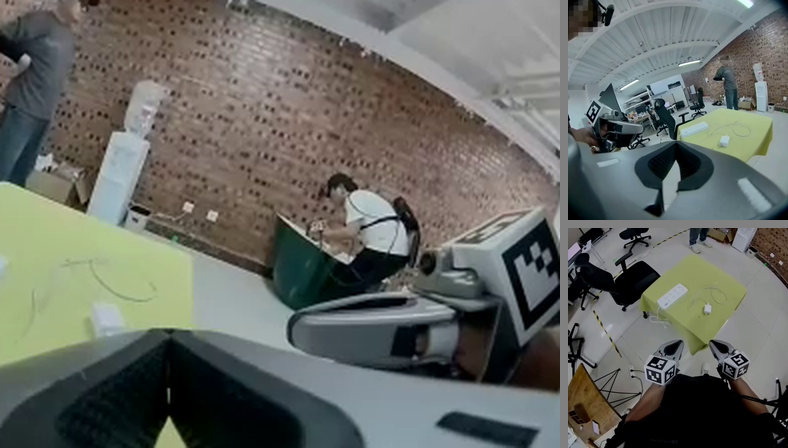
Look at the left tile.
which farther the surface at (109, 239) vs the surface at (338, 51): surface at (338, 51)
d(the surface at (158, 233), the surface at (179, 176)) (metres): 0.59
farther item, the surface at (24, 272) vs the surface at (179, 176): surface at (179, 176)
